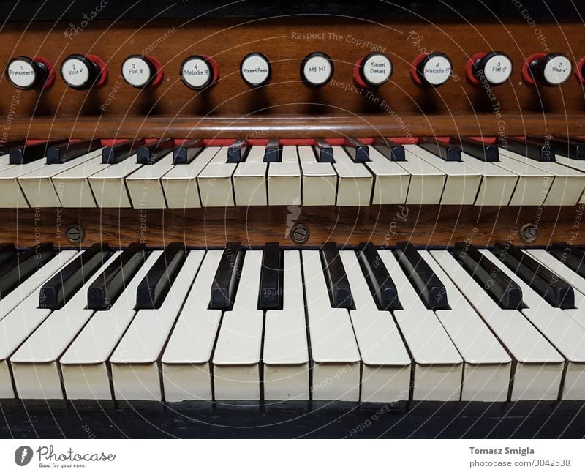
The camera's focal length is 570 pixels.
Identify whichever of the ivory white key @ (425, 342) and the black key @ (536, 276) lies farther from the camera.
the black key
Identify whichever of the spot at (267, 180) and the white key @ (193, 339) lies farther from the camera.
the spot at (267, 180)
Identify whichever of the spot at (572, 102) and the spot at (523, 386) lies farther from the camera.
the spot at (572, 102)
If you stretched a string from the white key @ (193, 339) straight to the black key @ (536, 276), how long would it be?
roughly 21 centimeters
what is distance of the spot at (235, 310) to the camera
roughly 32 centimeters
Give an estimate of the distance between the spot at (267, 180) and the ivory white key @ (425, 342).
roughly 13 centimeters
